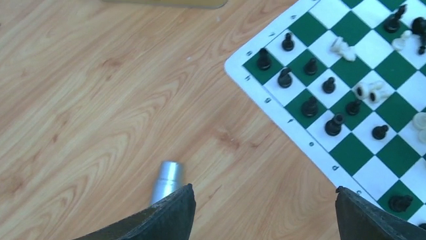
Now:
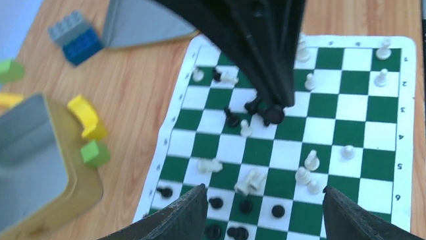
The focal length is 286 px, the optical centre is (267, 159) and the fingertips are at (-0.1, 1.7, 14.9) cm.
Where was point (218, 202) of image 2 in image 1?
[330, 87]
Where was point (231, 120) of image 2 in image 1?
[391, 24]
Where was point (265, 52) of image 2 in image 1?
out of view
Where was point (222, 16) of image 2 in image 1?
out of view
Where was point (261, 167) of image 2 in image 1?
[389, 86]
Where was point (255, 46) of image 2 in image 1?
out of view
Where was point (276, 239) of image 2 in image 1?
[360, 154]
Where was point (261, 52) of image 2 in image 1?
out of view
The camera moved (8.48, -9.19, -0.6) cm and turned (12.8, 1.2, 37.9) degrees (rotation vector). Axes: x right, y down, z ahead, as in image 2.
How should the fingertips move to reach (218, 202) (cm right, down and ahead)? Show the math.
In image 1: (330, 87)
Lens distortion: small
Corrected for the turn = (330, 87) rotated by (-12.8, -1.2, -37.9) degrees = (287, 128)
Parallax in y = 128 - 202 = -74 px
Pixels from centre = 128 - 159 = -31 px
Depth = (focal length * move down - pixels from centre * move ahead) / parallax = (286 * (-9.19) - (-31) * (-0.6)) / (-74) = (-2628.34 - 18.6) / (-74) = -2646.94 / (-74) = 35.8 cm
Right of the camera = (x - centre x) * depth / focal length = (218 - 267) * 35.8 / 286 = -6.1 cm
Down from the camera = (y - centre y) * depth / focal length = (202 - 159) * 35.8 / 286 = 5.4 cm
Offset = (right, down, depth) - fingertips = (-6.1, 5.4, 35.8) - (-0.1, 1.7, 14.9) = (-6.0, 3.7, 20.9) cm
If I closed now, would that point be between the fingertips? no
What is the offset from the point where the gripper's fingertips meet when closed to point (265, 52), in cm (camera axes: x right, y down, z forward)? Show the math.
In image 1: out of view, so can't triangulate
Depth by eye: about 17.0 cm
Right of the camera = (x - centre x) * depth / focal length = (265 - 267) * 17.0 / 286 = -0.1 cm
Down from the camera = (y - centre y) * depth / focal length = (52 - 159) * 17.0 / 286 = -6.4 cm
Offset = (right, down, depth) - fingertips = (-0.1, -6.4, 17.0) - (-0.1, 1.7, 14.9) = (0.0, -8.1, 2.1) cm
If I closed now, would that point be between the fingertips? no
